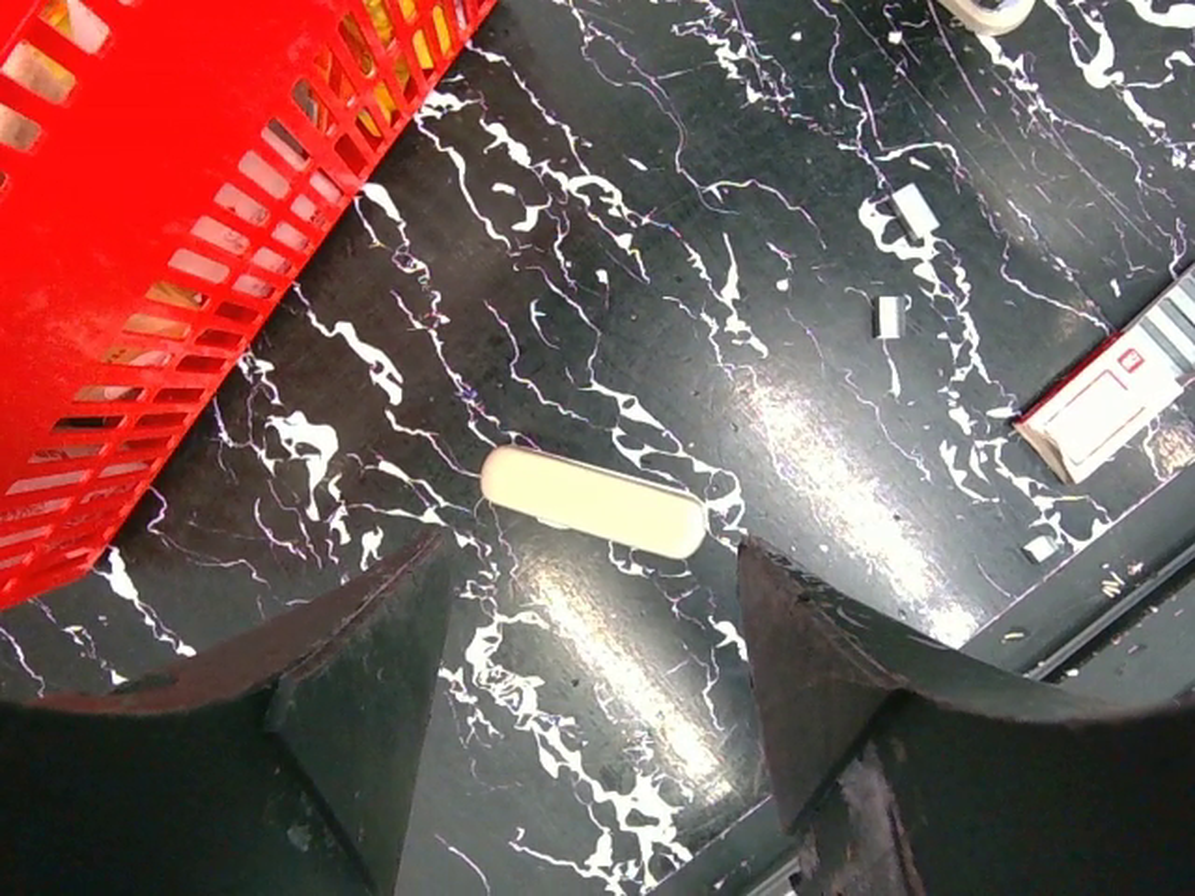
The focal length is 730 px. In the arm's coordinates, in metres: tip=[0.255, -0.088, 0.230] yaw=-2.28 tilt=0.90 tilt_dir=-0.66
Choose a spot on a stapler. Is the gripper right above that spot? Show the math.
Stapler: pixel (594, 501)
Where the gripper would land: (615, 511)
Error right in the image: about -0.009 m
Error up in the image: about 0.004 m
Image right, in the arm's axes = (cos(yaw), sin(yaw)) = (cos(-2.28), sin(-2.28)) = (-0.651, -0.759)
Image up, in the arm's axes = (-sin(yaw), cos(yaw)) = (0.759, -0.651)
Move = error right * image right + error up * image up = -0.009 * (-0.651, -0.759) + 0.004 * (0.759, -0.651) = (0.009, 0.004) m
Goal = tip + move = (0.255, -0.088) + (0.009, 0.004) = (0.264, -0.084) m
Length of the move = sqrt(0.009^2 + 0.004^2) = 0.010 m
Lined up (within 0.02 m)? 0.010 < 0.02, so yes
